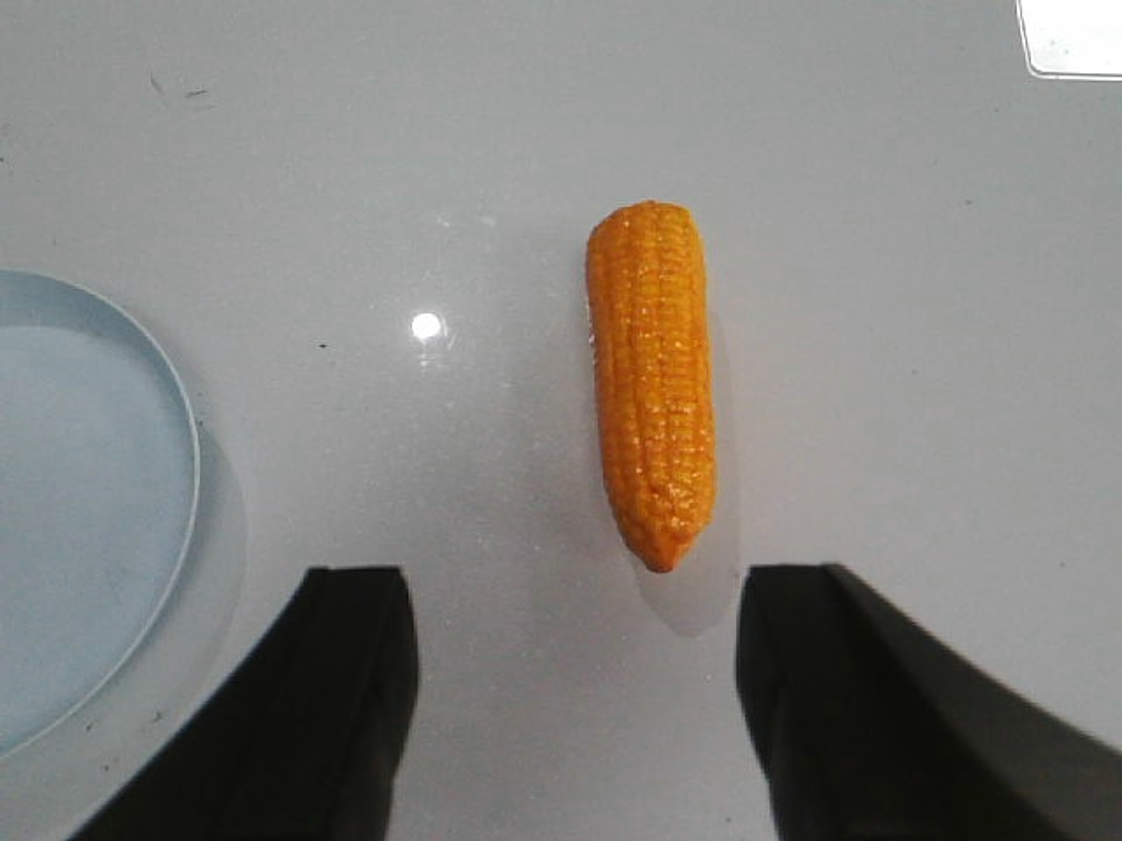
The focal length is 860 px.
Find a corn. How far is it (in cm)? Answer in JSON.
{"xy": [644, 267], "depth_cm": 30.3}
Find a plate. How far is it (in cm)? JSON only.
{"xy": [99, 442], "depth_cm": 33.7}
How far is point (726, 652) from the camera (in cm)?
29.1
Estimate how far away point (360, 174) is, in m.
0.39
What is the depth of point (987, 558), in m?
0.30
